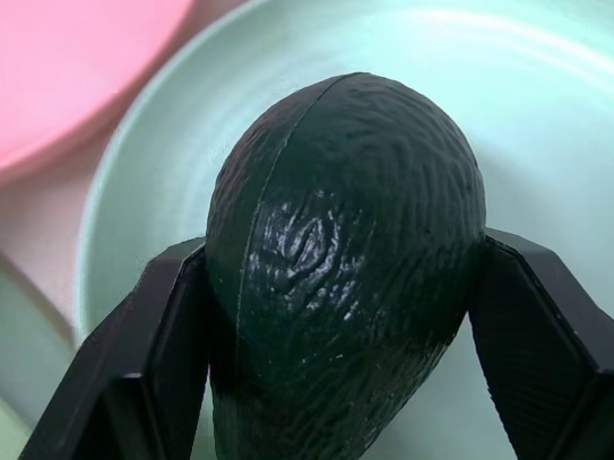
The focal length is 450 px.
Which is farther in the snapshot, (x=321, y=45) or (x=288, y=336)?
(x=321, y=45)

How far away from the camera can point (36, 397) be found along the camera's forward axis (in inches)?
4.67

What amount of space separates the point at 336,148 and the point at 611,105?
0.129 meters

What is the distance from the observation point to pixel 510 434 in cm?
7.9

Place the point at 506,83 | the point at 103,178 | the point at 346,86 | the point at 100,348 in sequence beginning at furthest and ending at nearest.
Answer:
1. the point at 506,83
2. the point at 103,178
3. the point at 346,86
4. the point at 100,348

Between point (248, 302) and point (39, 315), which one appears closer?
point (248, 302)

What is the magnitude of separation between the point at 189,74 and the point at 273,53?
0.107 feet

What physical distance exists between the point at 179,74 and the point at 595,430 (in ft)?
0.447

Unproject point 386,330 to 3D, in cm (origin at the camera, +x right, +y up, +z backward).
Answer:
(1.2, -1.6, -7.0)

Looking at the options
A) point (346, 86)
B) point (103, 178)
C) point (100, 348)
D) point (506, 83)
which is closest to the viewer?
point (100, 348)

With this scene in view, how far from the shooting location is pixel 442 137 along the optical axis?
8.4cm

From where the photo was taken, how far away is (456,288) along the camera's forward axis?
79 millimetres

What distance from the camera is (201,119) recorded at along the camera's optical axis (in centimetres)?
14.5

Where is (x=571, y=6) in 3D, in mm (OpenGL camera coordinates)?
(95, 80, -159)

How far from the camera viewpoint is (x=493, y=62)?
0.526 ft

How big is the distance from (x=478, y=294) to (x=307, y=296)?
0.132ft

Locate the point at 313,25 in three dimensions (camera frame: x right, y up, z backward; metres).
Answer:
(0.002, 0.075, -0.162)

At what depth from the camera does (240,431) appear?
76 millimetres

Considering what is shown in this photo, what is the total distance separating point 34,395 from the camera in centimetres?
11.9

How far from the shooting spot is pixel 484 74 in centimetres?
15.9

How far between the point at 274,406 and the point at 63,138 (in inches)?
4.44

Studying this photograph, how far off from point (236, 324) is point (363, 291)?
2.1cm

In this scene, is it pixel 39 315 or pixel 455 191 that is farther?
pixel 39 315
